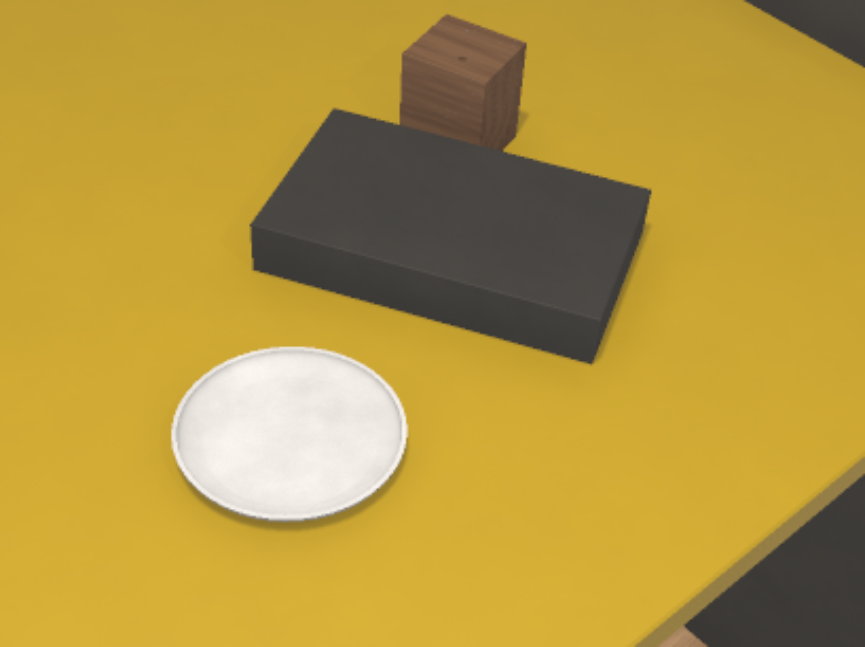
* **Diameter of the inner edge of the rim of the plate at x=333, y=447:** 0.13 meters
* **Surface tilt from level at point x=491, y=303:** 89°
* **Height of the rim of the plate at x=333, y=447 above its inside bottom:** 0.01 meters
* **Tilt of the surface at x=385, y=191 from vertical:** 90°
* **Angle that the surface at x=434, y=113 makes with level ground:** 90°
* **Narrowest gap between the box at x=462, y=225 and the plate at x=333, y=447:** 0.06 meters
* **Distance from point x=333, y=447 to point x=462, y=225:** 0.18 meters
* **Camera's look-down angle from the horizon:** 43°
